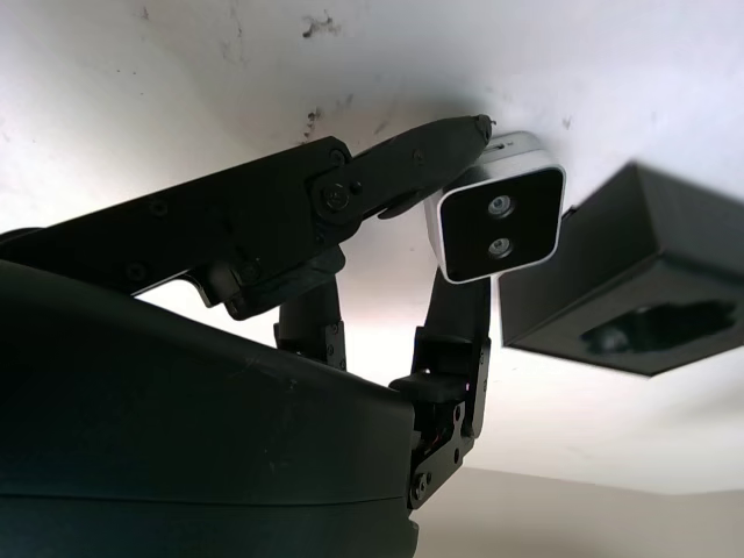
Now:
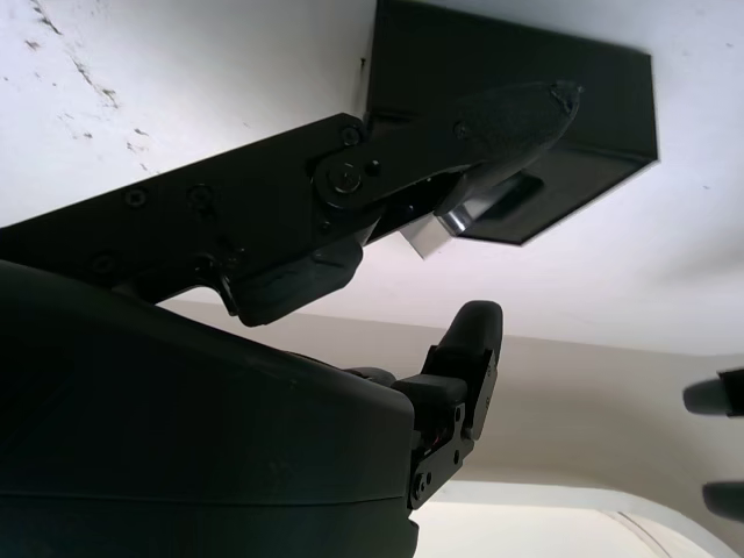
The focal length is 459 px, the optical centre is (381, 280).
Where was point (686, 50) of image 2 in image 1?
out of view
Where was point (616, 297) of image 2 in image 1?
[632, 431]
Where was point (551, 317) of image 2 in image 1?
[554, 451]
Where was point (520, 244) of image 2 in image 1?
[651, 374]
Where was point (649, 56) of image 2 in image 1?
out of view
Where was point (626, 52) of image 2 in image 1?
out of view
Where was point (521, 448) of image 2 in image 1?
out of view
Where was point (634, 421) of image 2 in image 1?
out of view
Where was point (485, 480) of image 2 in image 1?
out of view
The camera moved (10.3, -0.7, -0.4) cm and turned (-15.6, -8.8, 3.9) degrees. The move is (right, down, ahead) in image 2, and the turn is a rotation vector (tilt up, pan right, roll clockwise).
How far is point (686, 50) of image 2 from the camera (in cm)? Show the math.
Match in image 1: out of view, so can't triangulate
Estimated depth ≈ 14.0 cm
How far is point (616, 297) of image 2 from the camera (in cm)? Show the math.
Match in image 1: (632, 431)
Lens distortion: small
Without the rotation = (632, 431) rotated by (15.6, 8.8, -3.9) degrees = (724, 289)
Parallax in x = 724 - 616 = 108 px
Pixels from centre = 724 - 381 = 343 px
Depth = (focal length * move right - pixels from centre * move ahead) / parallax = (459 * 10.3 - 343 * (-0.4)) / 108 = (4727.7 - (-137.2)) / 108 = 4864.9 / 108 = 45.0 cm
